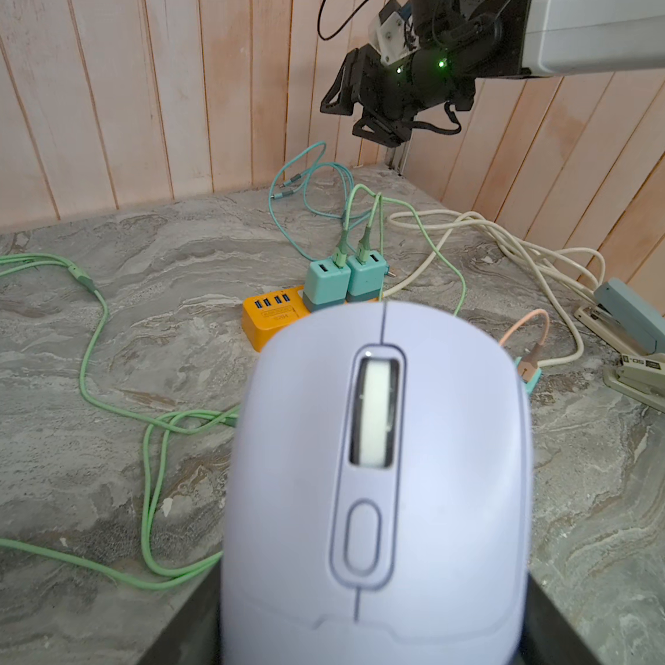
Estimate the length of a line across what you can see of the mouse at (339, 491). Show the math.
True size: about 5.1 cm
Edge pixels: (226, 489), (531, 496)
Apparent size = sqrt((531 - 226)^2 + (496 - 489)^2) = 305 px
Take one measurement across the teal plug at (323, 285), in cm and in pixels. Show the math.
True size: about 4.3 cm
Edge pixels: (305, 280), (346, 292)
Apparent size = sqrt((346 - 305)^2 + (292 - 280)^2) = 43 px
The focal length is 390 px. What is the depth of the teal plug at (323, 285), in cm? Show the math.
Distance from the camera = focal length * true size / apparent size = 390 * 4.3 / 43 = 39.0 cm
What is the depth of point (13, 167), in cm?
42.9
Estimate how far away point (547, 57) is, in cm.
33.0
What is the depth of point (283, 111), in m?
0.619
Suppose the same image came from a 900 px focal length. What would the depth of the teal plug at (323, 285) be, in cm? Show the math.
Distance from the camera = focal length * true size / apparent size = 900 * 4.3 / 43 = 90.0 cm
